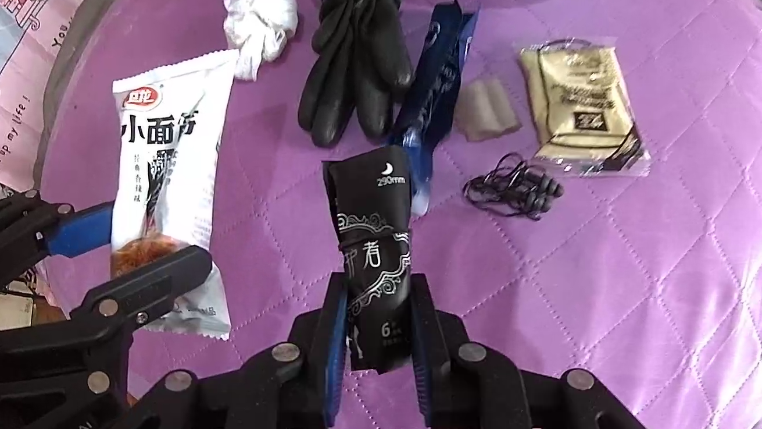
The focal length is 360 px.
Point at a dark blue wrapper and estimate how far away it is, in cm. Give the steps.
Location: (437, 79)
Endpoints: (405, 99), (453, 113)
Span in pixels = sqrt((453 - 405)**2 + (113 - 99)**2) = 50 px
Physical span ~ 3.0 cm
Distance = focal length * physical span / span in pixels = 360 * 3.0 / 50 = 21.6 cm
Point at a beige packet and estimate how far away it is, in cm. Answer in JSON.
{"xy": [582, 102], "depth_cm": 18.7}
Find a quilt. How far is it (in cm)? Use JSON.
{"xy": [646, 254], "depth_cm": 16.6}
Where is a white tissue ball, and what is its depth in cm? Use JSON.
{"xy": [260, 24], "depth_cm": 22.9}
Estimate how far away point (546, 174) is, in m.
0.182
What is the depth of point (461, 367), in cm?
7.5
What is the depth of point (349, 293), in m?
0.111
